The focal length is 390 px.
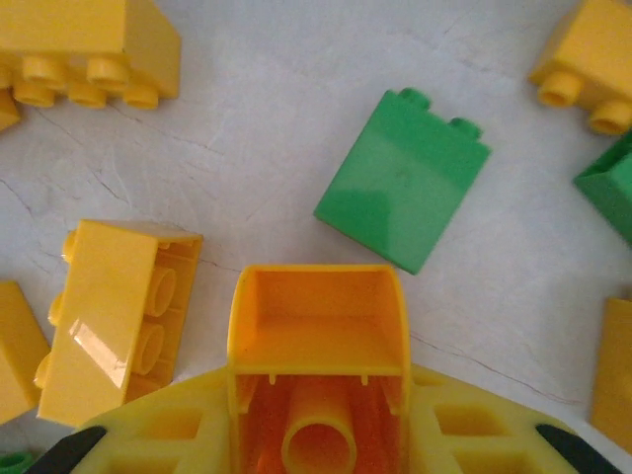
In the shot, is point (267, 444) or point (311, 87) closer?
point (267, 444)

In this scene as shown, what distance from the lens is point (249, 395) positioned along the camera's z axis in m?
0.072

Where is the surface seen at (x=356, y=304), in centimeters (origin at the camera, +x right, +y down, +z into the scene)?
(1.1, 1.6, 9.3)

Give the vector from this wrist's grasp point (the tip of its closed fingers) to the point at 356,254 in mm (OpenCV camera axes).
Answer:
(12, -30, 23)

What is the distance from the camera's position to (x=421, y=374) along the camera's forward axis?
8.2cm

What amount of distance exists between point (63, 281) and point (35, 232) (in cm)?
1.8

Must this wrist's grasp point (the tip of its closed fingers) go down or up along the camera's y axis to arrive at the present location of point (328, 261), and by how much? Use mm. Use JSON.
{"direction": "up", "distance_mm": 28}

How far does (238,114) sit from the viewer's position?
0.117m

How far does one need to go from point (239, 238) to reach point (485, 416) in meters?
0.078

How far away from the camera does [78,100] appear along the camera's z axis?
108 millimetres

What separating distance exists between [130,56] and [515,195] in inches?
4.28

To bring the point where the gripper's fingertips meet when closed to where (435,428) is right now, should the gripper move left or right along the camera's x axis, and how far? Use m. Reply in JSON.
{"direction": "right", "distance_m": 0.019}

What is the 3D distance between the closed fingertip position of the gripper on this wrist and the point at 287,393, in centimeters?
1.1

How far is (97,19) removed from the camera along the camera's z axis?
0.087m

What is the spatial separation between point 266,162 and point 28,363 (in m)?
0.091

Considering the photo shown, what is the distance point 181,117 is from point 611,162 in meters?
0.123

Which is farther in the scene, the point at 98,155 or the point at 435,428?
the point at 98,155

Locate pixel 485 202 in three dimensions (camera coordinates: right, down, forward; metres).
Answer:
(0.051, -0.010, 0.113)

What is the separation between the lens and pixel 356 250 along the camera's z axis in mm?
116

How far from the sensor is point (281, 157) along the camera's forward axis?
0.116m

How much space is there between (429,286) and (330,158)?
0.157ft

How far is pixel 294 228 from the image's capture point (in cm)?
11.6

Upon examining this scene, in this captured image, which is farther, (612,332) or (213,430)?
(612,332)

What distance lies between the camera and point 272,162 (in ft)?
0.382

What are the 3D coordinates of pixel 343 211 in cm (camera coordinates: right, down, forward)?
(0.8, -0.7, 10.1)
